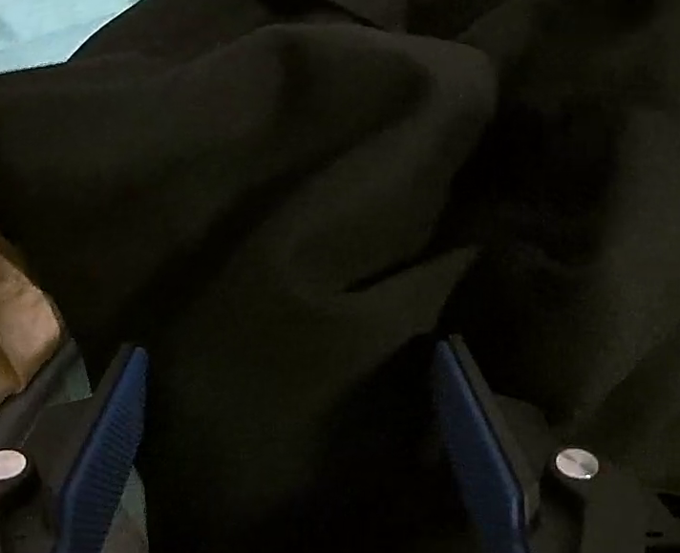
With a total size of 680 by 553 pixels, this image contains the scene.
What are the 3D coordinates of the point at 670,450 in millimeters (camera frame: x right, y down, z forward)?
(102, 56, 156)

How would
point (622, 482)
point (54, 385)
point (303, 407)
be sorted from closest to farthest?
point (622, 482), point (303, 407), point (54, 385)

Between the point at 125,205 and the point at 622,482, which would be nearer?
the point at 622,482

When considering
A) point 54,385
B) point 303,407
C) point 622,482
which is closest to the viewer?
point 622,482

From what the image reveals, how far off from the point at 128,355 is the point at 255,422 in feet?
0.102

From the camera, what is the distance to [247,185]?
0.433 feet

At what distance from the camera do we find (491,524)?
0.080 m

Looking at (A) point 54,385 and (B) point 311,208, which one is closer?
(B) point 311,208

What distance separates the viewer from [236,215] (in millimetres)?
131

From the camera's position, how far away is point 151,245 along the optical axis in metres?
0.132

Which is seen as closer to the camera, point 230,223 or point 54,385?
point 230,223

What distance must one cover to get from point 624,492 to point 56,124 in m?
0.139

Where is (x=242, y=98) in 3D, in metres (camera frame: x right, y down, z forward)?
(-0.022, -0.041, 0.130)

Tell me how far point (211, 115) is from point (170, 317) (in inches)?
1.89

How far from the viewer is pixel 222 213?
0.131 meters

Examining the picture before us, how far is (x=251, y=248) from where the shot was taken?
0.130 m

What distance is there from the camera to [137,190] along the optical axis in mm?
130

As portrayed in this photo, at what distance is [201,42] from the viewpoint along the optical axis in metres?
0.209

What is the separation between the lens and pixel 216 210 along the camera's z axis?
0.131m

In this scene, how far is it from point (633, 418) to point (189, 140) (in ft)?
0.487

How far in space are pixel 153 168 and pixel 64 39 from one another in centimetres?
19.8

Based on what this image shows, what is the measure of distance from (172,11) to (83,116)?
113 mm

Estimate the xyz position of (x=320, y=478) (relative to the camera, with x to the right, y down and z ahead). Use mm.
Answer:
(-4, 44, 123)
